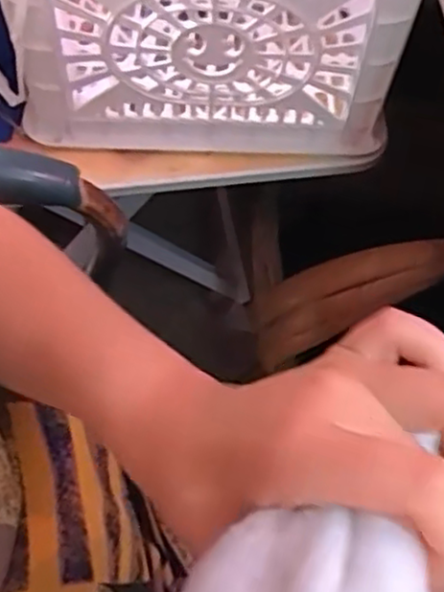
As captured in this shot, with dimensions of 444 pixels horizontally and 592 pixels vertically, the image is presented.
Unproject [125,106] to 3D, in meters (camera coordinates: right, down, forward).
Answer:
(-0.084, -0.168, 0.595)

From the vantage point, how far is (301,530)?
20.4cm

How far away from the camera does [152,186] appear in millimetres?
613

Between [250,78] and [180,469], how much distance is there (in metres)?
0.40

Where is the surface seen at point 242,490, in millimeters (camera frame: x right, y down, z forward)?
(7, 60, 224)

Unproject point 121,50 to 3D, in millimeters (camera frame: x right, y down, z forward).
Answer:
(-79, -197, 532)

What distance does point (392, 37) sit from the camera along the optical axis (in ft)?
1.69

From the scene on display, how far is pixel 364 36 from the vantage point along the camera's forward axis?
1.681 ft

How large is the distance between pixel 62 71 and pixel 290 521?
44.8 cm

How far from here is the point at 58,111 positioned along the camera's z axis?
595mm

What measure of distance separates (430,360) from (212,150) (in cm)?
42.6

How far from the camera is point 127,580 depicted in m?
0.39

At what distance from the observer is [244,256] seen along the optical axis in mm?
1124

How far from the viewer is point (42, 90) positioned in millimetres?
575

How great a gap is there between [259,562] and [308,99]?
1.502ft

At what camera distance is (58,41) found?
0.52 metres

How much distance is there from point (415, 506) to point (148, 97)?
0.47 metres
